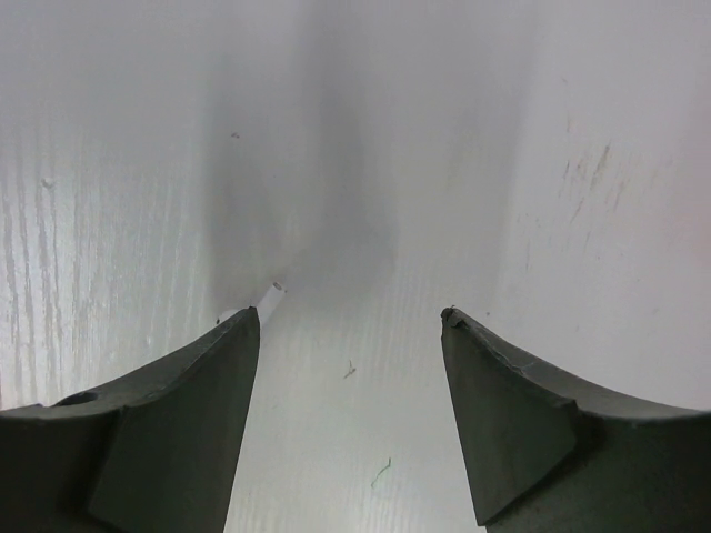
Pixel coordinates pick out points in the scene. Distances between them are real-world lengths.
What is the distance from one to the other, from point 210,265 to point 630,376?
243mm

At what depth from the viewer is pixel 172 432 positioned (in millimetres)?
79

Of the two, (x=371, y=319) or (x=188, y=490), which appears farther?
(x=371, y=319)

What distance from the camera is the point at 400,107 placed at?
169 millimetres

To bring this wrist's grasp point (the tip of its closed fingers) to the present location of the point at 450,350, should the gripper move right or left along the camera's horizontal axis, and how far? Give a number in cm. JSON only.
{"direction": "right", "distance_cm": 3.2}

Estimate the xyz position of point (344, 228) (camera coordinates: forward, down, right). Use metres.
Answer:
(0.173, -0.016, -0.004)

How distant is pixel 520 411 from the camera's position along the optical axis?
0.080 m

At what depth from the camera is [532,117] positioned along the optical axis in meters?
0.189

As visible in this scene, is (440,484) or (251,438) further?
(440,484)

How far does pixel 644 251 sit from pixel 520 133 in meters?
0.106

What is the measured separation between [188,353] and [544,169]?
0.171 meters

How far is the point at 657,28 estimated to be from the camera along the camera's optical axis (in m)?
0.198

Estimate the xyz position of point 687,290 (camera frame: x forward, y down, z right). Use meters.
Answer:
(0.249, 0.013, 0.193)

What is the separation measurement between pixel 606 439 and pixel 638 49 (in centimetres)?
21.4

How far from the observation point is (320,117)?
6.29 inches

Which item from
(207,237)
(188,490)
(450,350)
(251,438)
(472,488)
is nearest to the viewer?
(188,490)

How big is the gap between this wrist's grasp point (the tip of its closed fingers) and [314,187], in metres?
0.052

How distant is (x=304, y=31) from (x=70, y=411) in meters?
0.138

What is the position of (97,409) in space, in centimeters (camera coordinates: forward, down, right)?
(6.5, 2.1, -3.9)

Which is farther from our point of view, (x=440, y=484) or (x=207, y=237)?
(x=440, y=484)

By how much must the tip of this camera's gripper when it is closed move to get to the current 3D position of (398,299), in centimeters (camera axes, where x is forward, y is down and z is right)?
(4.0, -0.3, 2.0)

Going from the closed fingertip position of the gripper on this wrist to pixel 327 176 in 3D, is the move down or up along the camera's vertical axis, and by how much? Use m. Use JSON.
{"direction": "up", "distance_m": 0.052}

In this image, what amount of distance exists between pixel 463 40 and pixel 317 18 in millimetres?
59

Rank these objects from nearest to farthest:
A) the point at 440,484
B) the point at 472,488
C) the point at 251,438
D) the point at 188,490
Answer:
the point at 188,490
the point at 472,488
the point at 251,438
the point at 440,484

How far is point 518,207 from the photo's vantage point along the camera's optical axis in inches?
7.78

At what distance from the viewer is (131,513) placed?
6.9 centimetres

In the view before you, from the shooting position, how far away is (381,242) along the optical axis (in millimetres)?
180
